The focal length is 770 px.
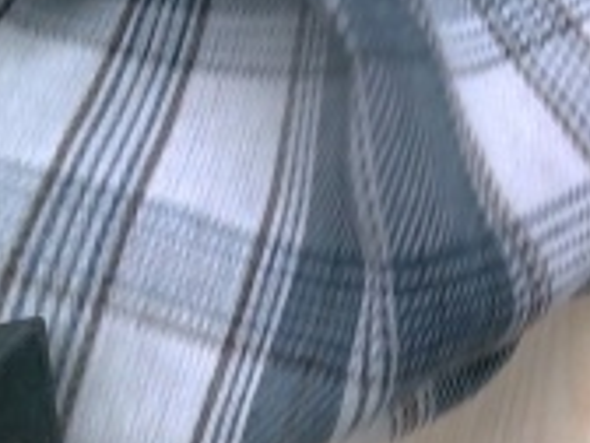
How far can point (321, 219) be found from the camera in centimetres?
10.0

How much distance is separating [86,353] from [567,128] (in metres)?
0.076

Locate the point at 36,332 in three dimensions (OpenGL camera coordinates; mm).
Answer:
(-28, -12, -84)

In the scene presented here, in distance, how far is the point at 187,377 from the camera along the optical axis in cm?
9.5

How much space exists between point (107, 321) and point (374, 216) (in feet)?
0.119

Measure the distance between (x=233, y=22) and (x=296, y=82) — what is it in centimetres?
1.4

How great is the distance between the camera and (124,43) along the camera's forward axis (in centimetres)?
11.4

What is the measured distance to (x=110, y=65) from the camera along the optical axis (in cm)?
11.2

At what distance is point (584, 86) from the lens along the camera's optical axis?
117mm

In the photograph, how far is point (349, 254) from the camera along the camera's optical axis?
9.8 cm

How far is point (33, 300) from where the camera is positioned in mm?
96

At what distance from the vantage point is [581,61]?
0.119m

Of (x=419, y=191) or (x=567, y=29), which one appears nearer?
(x=419, y=191)

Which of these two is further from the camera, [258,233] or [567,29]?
[567,29]

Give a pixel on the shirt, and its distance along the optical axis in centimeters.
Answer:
[173, 174], 10.4 centimeters

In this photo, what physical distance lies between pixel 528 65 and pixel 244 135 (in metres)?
0.046

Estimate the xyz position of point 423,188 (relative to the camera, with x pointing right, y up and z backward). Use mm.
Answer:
(17, 4, -99)
